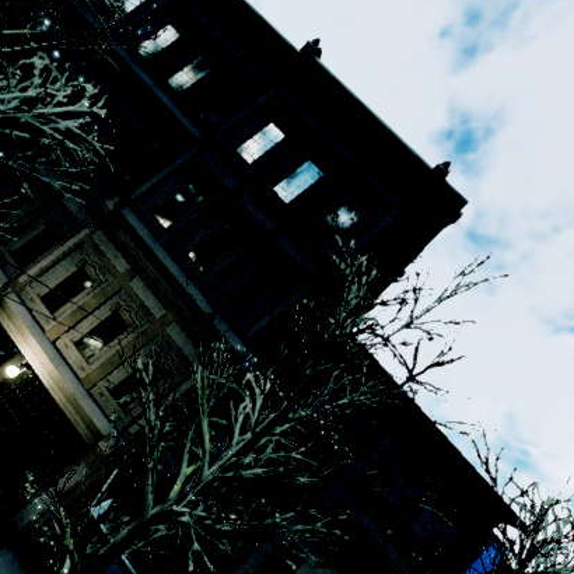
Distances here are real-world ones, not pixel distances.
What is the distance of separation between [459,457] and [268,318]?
18.4 ft

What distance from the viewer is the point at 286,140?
13.1 meters

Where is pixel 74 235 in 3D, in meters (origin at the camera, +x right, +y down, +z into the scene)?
(-5.82, -1.38, 11.77)

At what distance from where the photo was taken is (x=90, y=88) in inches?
470

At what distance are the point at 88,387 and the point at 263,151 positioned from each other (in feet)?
26.2

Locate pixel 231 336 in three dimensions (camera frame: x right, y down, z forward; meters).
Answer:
(-1.45, 1.26, 11.07)

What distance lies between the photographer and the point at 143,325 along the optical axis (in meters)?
11.3

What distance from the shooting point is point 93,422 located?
10178 millimetres

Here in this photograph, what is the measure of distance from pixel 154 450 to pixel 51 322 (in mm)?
5962

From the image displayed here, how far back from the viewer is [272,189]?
41.6 feet

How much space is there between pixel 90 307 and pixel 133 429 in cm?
336

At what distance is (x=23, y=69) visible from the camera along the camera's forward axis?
13787 mm

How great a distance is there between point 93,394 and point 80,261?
3603 millimetres

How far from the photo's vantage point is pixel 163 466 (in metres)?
10.6

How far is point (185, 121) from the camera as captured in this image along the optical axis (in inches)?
516

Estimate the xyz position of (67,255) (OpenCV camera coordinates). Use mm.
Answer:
(-6023, -850, 11750)

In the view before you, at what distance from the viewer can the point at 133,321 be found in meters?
11.3

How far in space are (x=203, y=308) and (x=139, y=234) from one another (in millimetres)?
2683
